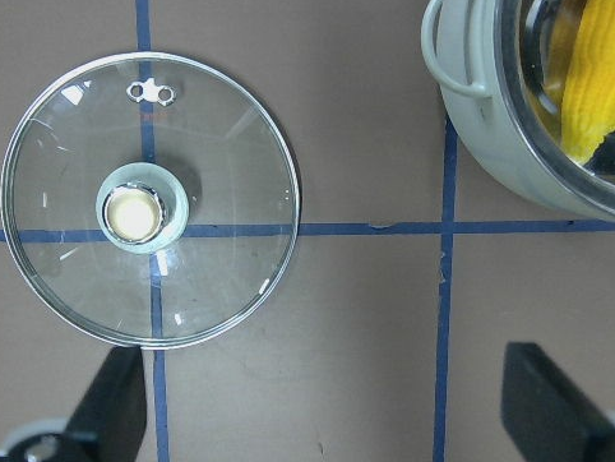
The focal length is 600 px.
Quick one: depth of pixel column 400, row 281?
About 0.498 m.
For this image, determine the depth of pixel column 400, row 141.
0.475 m from the camera.
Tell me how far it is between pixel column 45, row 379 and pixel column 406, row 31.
Close to 0.411 m.
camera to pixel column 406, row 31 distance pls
0.459 m, roughly.
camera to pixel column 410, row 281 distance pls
It's about 0.498 m away.
